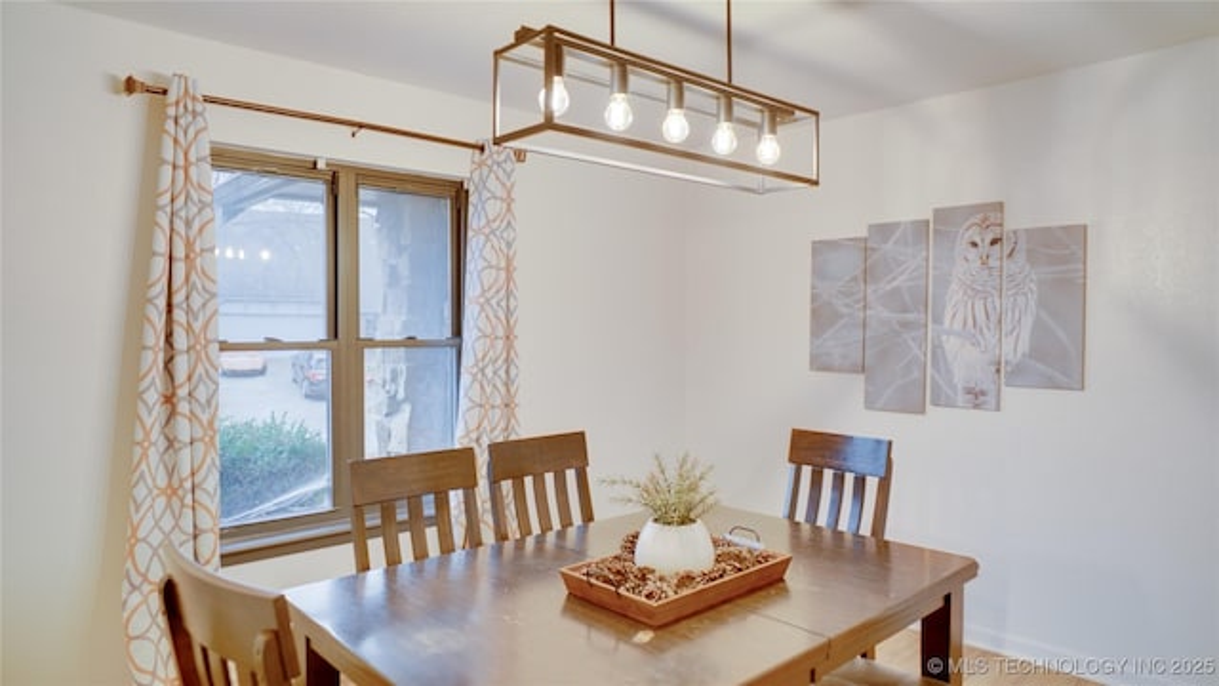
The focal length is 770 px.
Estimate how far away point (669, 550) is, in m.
1.86
